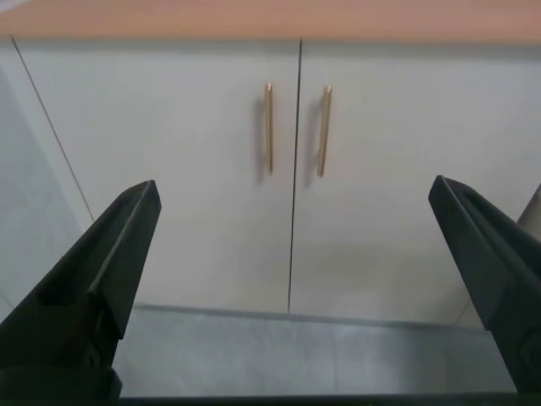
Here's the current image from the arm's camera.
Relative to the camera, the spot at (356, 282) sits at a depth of 80.0 cm.
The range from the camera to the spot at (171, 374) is 90.3 cm.
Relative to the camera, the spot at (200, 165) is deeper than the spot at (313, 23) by 14.5 cm.
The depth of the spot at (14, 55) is 51.8 cm.
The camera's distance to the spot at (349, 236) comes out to 70.6 cm.
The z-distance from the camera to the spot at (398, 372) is 89.9 cm.
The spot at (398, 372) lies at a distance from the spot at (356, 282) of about 29.9 cm.
